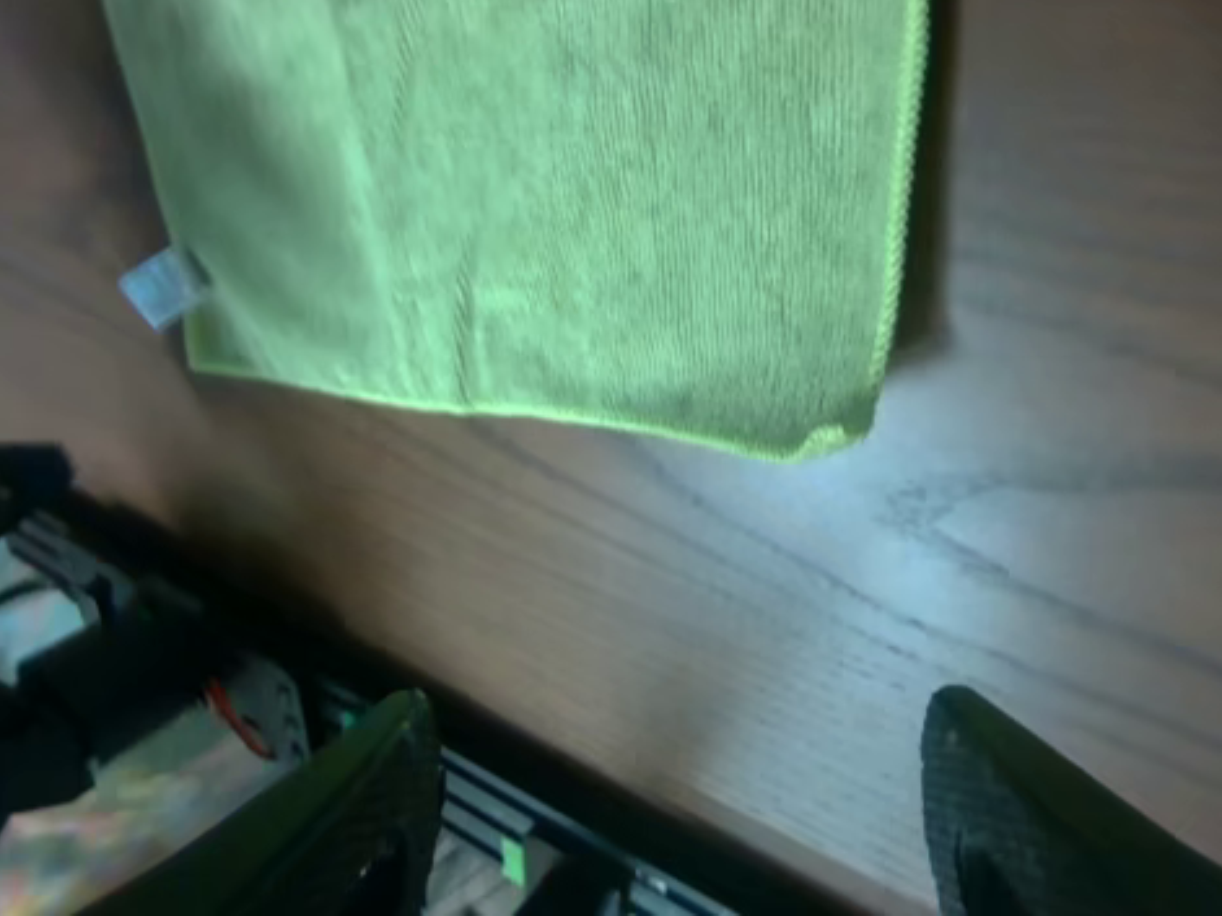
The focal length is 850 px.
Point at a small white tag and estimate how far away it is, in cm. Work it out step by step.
Pixel: (162, 284)
Opposite edges: (136, 307), (190, 271)
Apparent size = √((190 - 136)² + (307 - 271)²) = 65 px
Real size ≈ 2.5 cm
Depth = focal length × real size / apparent size = 850 × 2.5 / 65 = 32.7 cm
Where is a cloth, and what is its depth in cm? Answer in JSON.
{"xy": [535, 190], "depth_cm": 23.9}
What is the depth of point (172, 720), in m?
0.403
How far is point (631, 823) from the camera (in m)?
0.318
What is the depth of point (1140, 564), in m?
0.192
